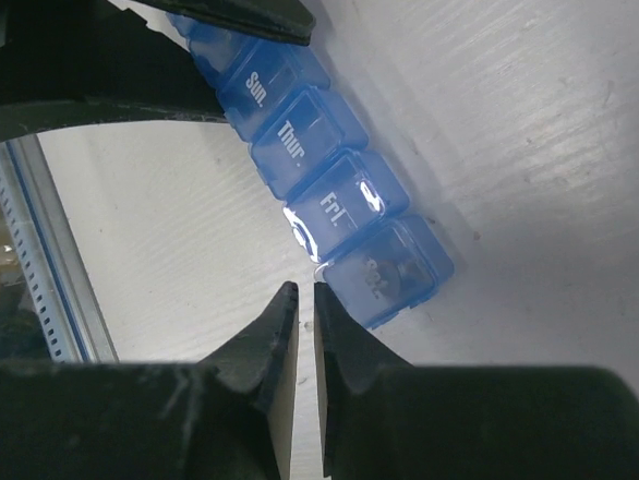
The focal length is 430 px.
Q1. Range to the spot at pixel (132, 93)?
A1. Approximately 15.3 centimetres.

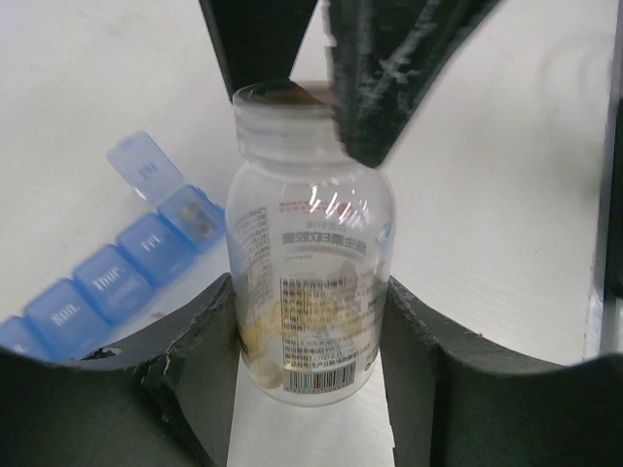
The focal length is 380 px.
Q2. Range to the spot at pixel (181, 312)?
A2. Approximately 10.1 centimetres.

